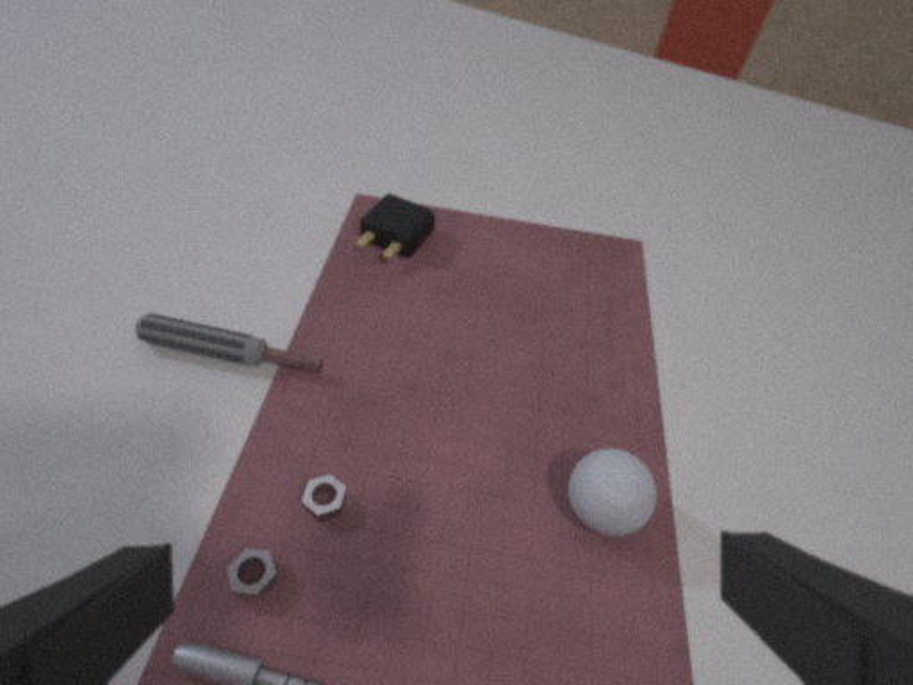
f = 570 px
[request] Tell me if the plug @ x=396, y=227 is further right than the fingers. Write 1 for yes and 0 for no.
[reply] 0
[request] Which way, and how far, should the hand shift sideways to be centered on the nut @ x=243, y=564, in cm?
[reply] left 9.4
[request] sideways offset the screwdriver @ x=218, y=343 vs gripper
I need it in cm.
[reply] left 13.4
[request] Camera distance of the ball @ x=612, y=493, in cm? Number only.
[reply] 27.0
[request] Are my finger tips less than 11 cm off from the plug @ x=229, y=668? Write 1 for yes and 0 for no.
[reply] 0
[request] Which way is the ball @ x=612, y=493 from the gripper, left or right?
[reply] right
